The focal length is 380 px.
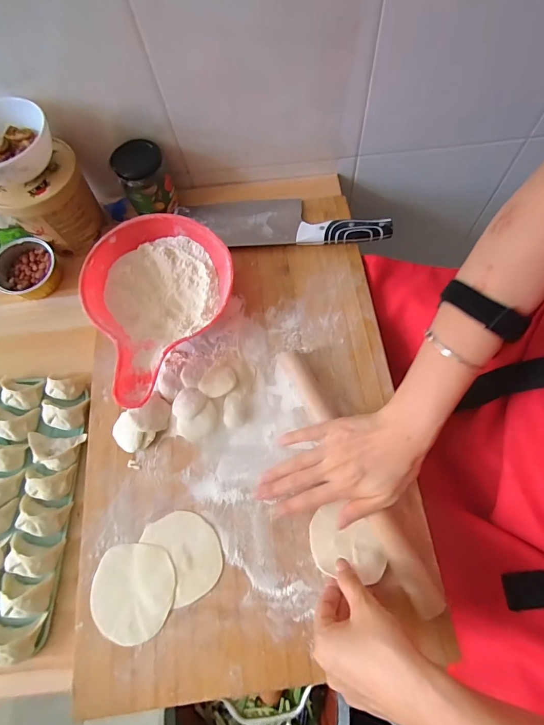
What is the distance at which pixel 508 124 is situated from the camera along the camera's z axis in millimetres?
499

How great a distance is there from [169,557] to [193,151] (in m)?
0.502

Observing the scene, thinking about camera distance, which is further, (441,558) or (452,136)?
(452,136)

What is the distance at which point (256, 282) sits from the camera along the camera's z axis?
0.486 metres

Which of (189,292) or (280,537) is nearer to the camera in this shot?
(280,537)

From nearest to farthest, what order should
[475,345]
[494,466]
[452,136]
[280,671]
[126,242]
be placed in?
[475,345], [280,671], [494,466], [126,242], [452,136]

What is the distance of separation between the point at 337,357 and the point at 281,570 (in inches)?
9.06

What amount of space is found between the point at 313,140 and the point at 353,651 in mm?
573

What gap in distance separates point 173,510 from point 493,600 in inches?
13.65

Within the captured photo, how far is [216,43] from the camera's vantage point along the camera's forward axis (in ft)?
1.321

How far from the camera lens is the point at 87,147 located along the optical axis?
1.680 ft

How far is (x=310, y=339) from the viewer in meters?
0.458

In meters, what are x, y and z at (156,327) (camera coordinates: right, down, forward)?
(-0.137, -0.042, 0.455)

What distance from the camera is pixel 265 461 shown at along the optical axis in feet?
1.349

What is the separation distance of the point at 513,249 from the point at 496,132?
0.373 m

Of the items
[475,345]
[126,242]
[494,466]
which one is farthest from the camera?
[126,242]

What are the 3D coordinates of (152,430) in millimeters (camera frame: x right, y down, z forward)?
(-128, 72, 415)

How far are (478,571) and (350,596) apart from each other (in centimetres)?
19.8

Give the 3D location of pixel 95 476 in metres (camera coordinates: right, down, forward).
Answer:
(-0.190, 0.121, 0.421)

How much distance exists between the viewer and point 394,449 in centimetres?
34.7

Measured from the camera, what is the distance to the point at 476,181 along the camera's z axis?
60.2 centimetres

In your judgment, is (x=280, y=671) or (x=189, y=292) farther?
(x=189, y=292)

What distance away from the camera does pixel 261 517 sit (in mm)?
395
